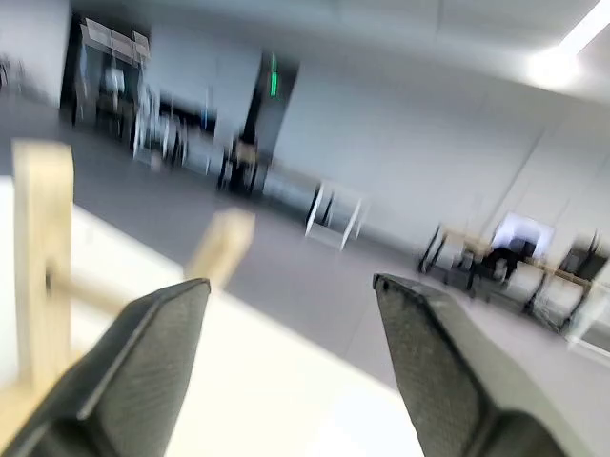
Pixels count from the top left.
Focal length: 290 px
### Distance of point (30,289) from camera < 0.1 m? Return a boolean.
False

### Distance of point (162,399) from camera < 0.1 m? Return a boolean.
True

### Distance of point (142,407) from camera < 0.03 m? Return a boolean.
False

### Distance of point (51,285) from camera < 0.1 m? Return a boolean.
False

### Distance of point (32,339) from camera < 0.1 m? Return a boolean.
False

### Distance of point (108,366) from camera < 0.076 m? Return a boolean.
True

